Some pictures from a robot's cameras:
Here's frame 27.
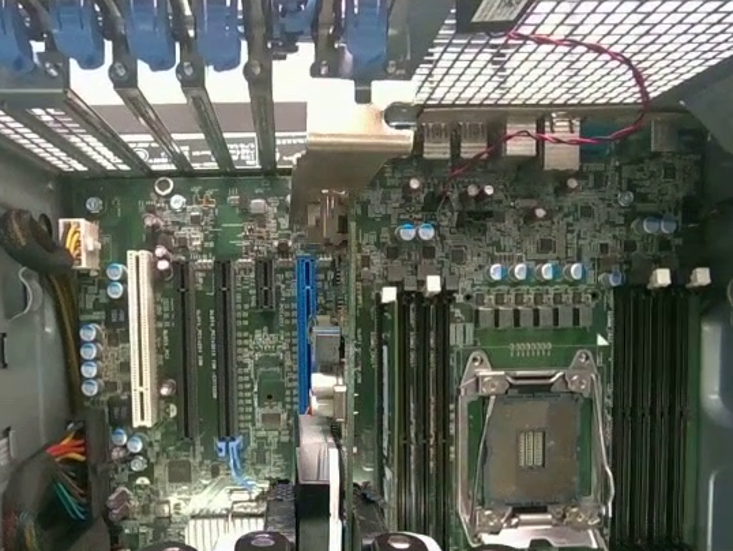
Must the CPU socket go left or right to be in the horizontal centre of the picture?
left
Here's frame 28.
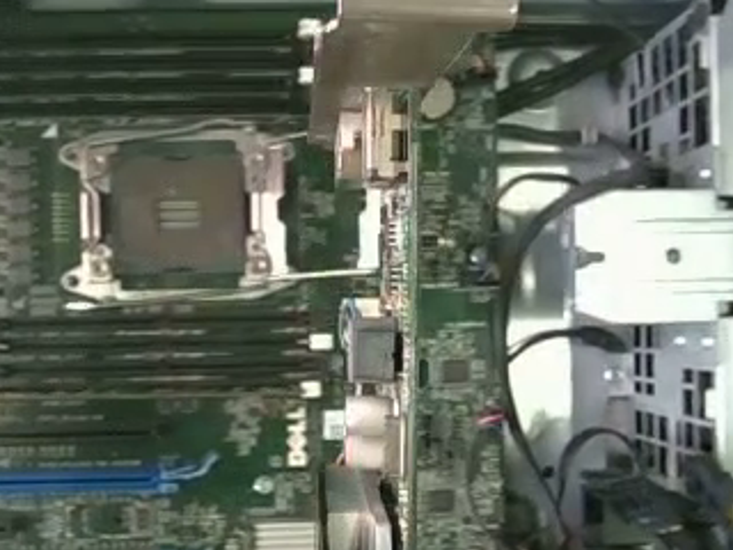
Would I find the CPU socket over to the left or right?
left
